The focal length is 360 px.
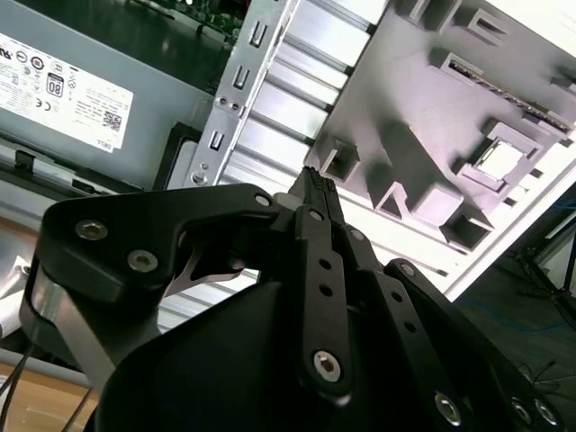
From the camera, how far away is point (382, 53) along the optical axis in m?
0.323

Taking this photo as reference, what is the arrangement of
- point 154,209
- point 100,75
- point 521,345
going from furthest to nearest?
1. point 521,345
2. point 100,75
3. point 154,209

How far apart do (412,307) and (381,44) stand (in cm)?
29.2

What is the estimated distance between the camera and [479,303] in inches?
64.16

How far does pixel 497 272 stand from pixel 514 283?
0.116m

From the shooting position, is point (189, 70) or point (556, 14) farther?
point (556, 14)

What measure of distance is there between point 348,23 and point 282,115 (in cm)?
10.3

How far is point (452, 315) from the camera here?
0.103 metres

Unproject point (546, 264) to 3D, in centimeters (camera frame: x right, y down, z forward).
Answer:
(98.6, 19.1, 133.7)

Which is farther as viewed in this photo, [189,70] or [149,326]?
[189,70]

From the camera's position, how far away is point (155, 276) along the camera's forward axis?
0.236 ft

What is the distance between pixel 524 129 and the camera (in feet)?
1.154

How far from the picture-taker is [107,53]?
0.190 meters

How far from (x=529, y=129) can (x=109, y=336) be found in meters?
0.410

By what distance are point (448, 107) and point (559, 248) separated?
128.9cm

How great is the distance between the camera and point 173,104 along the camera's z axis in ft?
0.664

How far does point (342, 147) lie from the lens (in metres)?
0.360

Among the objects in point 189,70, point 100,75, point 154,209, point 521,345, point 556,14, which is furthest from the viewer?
point 521,345

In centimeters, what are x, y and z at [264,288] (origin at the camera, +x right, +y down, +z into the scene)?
(-0.6, 1.8, 8.7)

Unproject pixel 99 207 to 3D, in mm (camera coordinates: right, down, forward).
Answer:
(-43, -1, 81)

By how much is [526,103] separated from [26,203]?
416 mm

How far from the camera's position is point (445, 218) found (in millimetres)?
248

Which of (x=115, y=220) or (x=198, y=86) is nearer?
(x=115, y=220)
